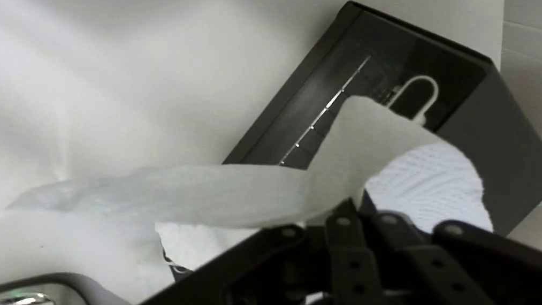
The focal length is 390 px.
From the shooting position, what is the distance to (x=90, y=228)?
462 millimetres

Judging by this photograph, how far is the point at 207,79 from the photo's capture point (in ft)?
1.40

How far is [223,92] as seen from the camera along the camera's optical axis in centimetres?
44.1

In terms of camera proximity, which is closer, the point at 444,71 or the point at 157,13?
the point at 444,71

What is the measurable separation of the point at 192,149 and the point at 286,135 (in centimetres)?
11.7

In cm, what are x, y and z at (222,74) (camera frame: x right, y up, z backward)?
(-5.3, 8.5, -43.1)

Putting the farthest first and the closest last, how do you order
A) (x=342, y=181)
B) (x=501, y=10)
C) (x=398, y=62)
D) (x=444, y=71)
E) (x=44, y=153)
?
(x=501, y=10) → (x=44, y=153) → (x=398, y=62) → (x=444, y=71) → (x=342, y=181)

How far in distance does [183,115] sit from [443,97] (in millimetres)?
266

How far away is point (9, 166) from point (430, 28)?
1.668 feet

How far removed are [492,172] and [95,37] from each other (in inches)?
15.17

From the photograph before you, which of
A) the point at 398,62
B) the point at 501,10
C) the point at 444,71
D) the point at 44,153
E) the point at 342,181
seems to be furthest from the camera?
the point at 501,10

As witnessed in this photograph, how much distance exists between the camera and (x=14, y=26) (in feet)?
1.12

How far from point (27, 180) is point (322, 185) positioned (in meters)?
0.37

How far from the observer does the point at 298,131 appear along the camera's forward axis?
0.41 metres

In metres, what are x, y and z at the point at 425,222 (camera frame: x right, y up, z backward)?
(0.069, -0.031, -0.175)

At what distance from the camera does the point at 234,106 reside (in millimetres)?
454

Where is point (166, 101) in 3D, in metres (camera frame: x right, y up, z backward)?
(-0.112, 0.054, -0.423)

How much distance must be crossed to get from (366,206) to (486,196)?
288 mm

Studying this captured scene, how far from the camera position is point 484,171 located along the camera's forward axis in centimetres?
34.9

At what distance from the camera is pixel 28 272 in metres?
0.46

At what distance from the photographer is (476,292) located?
86mm

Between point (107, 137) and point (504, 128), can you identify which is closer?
point (504, 128)

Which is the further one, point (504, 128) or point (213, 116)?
point (213, 116)
